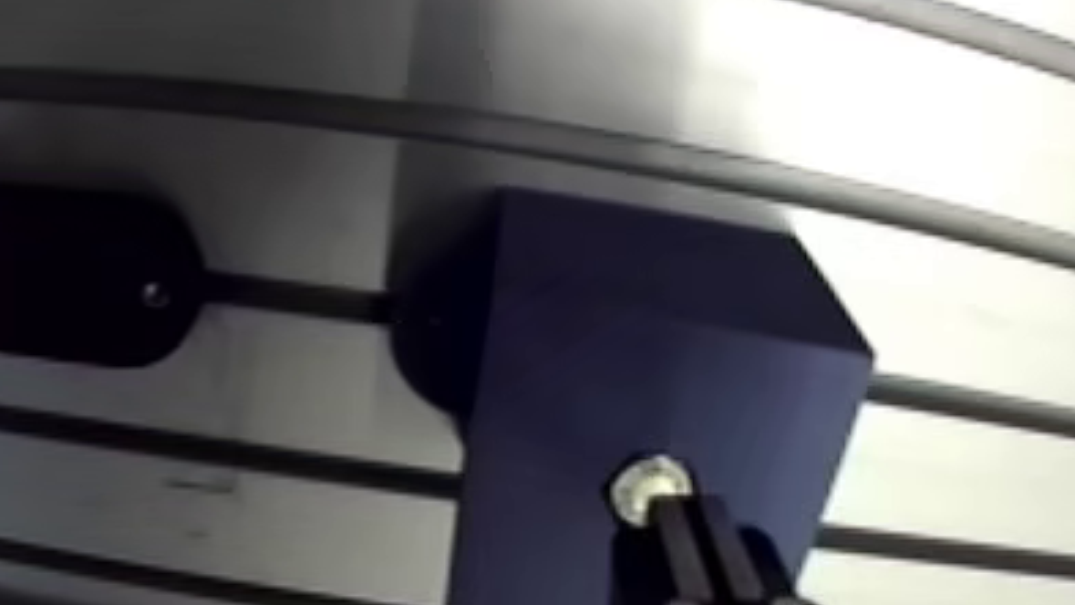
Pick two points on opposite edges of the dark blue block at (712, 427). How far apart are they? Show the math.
Physical size ~ 7.4 cm
Opposite edges: (473, 399), (843, 443)
Size in pixels = sqrt((843 - 473)**2 + (443 - 399)**2) = 373 px
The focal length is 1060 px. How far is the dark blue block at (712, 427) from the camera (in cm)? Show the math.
Depth = focal length * physical size / size in pixels = 1060 * 7.4 / 373 = 21.0 cm
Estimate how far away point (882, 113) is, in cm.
23.6
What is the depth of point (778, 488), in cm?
20.8
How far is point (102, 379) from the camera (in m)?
0.278
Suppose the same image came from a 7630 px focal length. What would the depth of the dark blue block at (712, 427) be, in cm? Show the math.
Depth = focal length * physical size / size in pixels = 7630 * 7.4 / 373 = 151.4 cm
